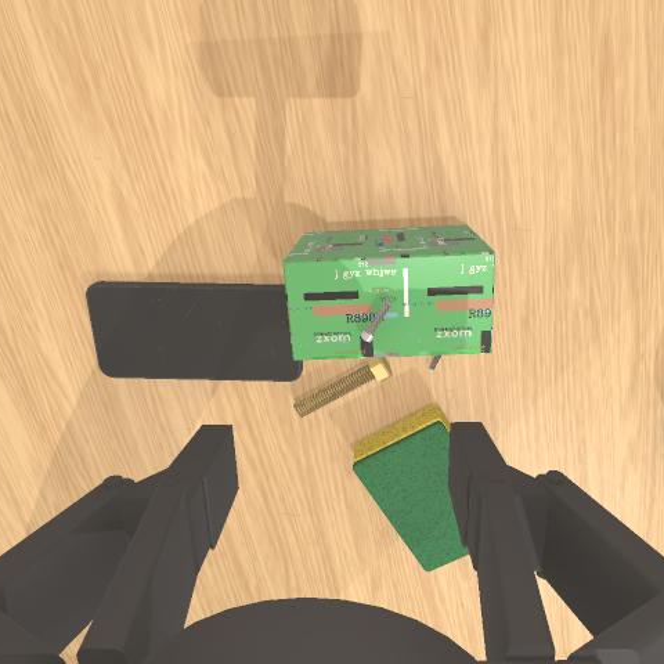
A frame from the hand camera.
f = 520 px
### From the fingertips, how would one move along the gripper's axes to arrive at the box at column 397, row 271?
[1] 2.3 cm to the right / 4.0 cm down / 10.2 cm forward
[2] 2.3 cm to the left / 4.0 cm down / 10.2 cm forward
[3] 2.3 cm to the right / 4.0 cm up / 10.2 cm forward
[4] 2.3 cm to the left / 4.0 cm up / 10.2 cm forward
3

### By how much should the gripper move forward to bring its tips level with the sponge at column 414, row 484?
[1] 8.2 cm
[2] 4.1 cm
[3] 2.0 cm
[4] 16.4 cm
4

### From the wrist cam's point of view, where is the bolt at column 376, row 323 relative to the gripper's aim, horizontally and vertically? Measure in centimeters.
1.3 cm to the right / 1.5 cm up

### Up or down relative to the camera picture to get the arm pointing at the sponge at column 414, row 484?
[1] down
[2] up
1

### find the forward offset of the bolt at column 345, row 385 from the fingertips along the tool axis
[1] 5.7 cm
[2] 17.9 cm
[3] 10.1 cm
2

### How far does the hand have to reach forward to get level with the phone at column 192, row 331?
[1] 2.0 cm
[2] 8.8 cm
[3] 4.1 cm
[4] 18.5 cm
4

### With depth held fixed, what translation aligns the gripper with the spot at column 338, row 513?
[1] 1.6 cm to the left / 17.3 cm up
[2] 1.6 cm to the left / 17.3 cm down
2

### Please say distance from gripper finger tip until the spot at column 646, row 421.
[1] 29.6 cm
[2] 13.7 cm
[3] 6.3 cm
1

